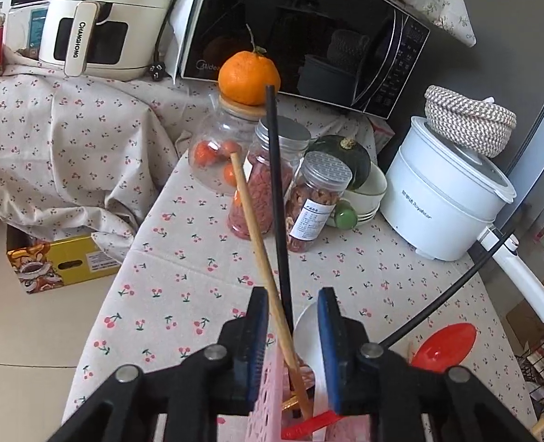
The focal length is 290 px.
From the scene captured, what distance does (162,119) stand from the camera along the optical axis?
0.46 metres

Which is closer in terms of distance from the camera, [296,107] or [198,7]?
[198,7]

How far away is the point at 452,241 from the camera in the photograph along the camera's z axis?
1.367 feet

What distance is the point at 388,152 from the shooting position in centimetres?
77.9

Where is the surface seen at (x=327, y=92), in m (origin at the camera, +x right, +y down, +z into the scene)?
(0.104, -0.247, 0.512)

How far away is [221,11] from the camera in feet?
1.13

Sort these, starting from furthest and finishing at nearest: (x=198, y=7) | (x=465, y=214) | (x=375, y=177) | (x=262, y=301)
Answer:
(x=375, y=177), (x=465, y=214), (x=198, y=7), (x=262, y=301)

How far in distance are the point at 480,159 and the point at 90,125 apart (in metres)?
0.68

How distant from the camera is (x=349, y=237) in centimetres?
43.5

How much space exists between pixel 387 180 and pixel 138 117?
43.8cm

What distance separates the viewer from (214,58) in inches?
15.62

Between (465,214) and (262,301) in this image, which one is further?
(465,214)

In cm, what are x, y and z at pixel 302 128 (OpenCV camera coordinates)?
(3.3, -10.1, 30.5)

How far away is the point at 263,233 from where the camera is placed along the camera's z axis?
14.57 inches

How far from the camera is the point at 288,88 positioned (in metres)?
0.48

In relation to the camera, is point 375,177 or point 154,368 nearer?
point 154,368

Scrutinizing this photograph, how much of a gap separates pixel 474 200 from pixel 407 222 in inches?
4.75

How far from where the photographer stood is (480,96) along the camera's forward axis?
1.704ft

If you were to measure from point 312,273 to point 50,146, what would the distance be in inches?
18.05

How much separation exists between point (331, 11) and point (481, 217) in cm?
42.1

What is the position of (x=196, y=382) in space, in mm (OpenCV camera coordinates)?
(-20, 41, 65)

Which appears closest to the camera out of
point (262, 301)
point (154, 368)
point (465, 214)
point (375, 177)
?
point (262, 301)

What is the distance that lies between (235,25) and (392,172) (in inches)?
14.14
